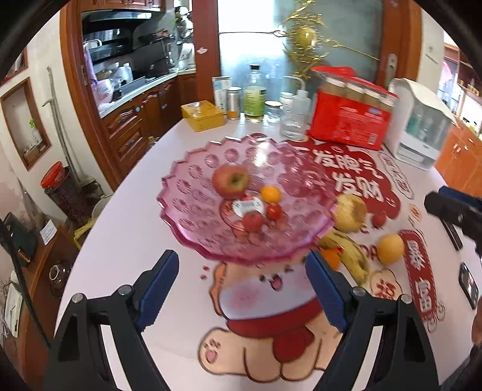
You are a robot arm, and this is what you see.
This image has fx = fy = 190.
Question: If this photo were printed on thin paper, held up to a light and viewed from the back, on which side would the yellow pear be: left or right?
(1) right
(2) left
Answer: 2

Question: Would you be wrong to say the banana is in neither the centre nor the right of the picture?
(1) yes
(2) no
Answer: 1

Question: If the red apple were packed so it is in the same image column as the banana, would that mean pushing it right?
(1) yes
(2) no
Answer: 1

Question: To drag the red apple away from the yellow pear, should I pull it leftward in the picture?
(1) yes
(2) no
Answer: 1

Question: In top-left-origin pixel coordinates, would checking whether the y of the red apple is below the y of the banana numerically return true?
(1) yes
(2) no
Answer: 1

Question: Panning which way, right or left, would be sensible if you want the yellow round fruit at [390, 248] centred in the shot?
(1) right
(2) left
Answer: 1

